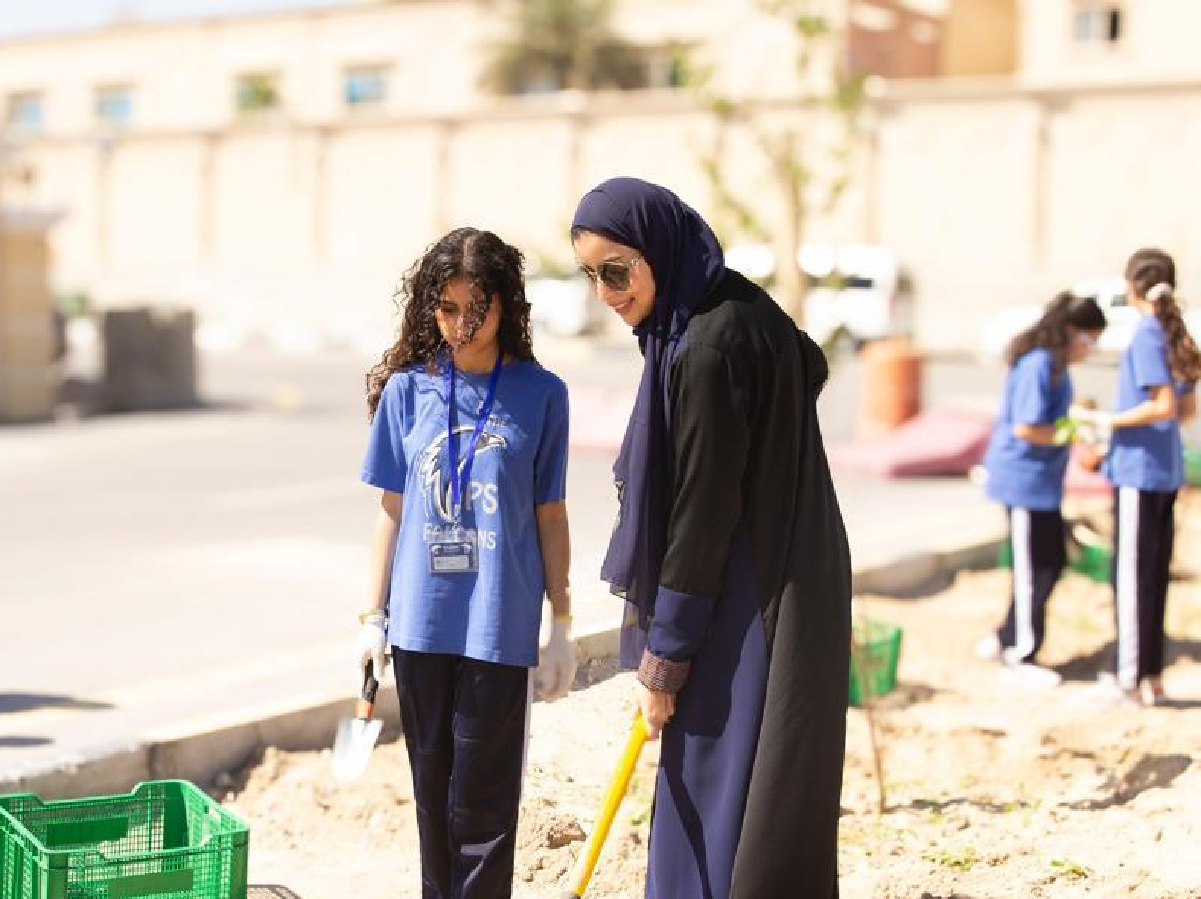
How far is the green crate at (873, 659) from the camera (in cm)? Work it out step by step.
Edges: (871, 621), (860, 708)
True span ≈ 35.7 cm
Span in the image = sqrt((871 - 860)^2 + (708 - 621)^2) = 88 px
Focal length ≈ 1950 px
Depth = focal length * true span / span in the image = 1950 * 35.7 / 88 = 791.1 cm
